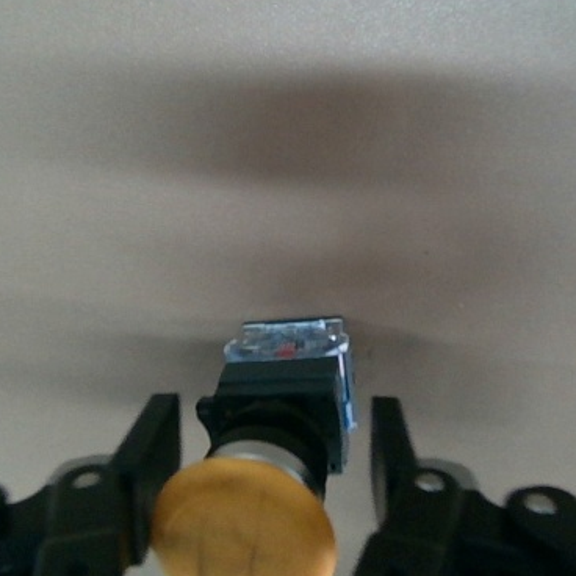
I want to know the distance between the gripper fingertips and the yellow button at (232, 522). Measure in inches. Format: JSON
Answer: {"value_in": 1.9}
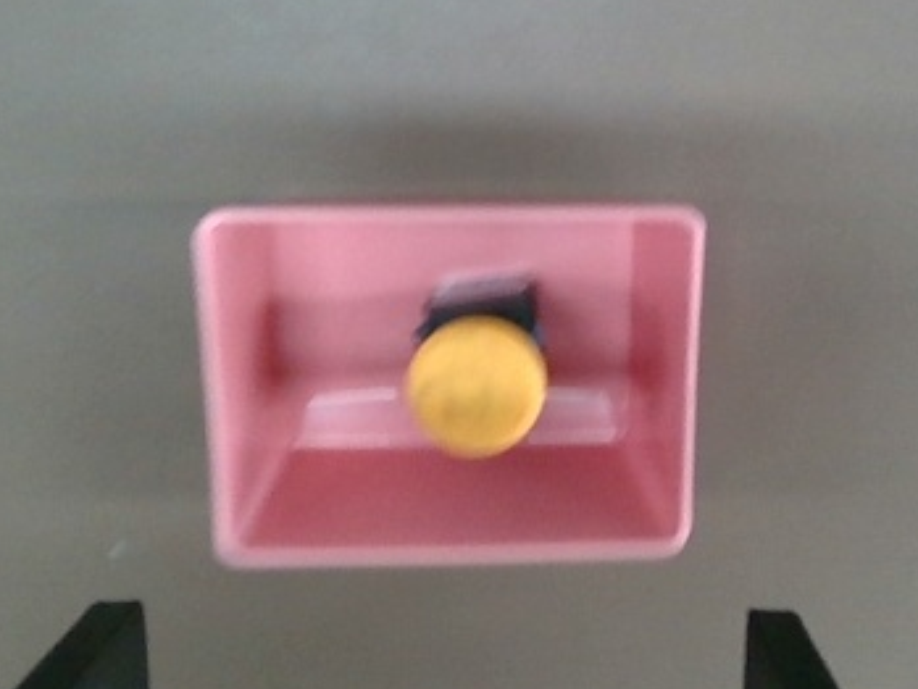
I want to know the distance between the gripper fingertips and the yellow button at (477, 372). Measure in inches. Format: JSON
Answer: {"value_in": 4.9}
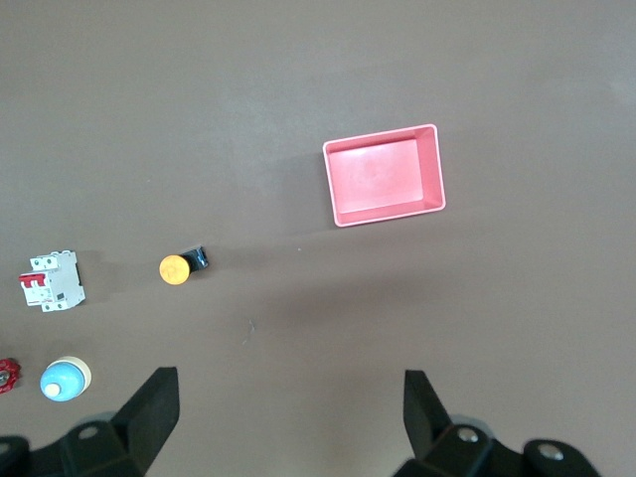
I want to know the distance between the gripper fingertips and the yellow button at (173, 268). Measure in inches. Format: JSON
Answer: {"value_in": 14.6}
